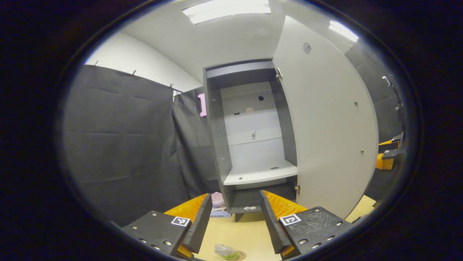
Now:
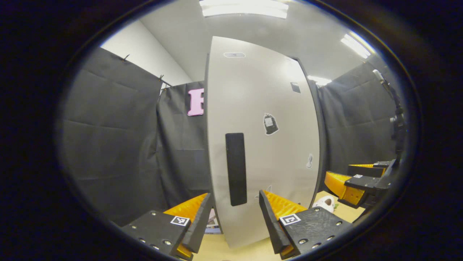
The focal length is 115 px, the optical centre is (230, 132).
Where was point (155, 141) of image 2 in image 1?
[174, 141]
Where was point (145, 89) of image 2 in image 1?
[159, 98]
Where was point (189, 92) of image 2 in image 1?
[198, 96]
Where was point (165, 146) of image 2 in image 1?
[184, 145]
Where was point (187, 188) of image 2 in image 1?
[205, 180]
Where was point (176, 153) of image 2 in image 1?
[194, 149]
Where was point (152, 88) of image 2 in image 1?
[165, 96]
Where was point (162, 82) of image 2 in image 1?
[173, 90]
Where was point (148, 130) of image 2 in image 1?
[167, 133]
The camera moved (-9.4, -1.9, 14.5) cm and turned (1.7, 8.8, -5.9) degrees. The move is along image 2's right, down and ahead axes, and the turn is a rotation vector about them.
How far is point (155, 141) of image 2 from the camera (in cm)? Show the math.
Match in image 1: (174, 141)
Lens distortion: too large to triangulate
Depth by eye ≈ 90.9 cm
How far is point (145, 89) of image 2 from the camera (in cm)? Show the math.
Match in image 1: (159, 98)
Lens distortion: too large to triangulate
Depth by eye ≈ 84.7 cm
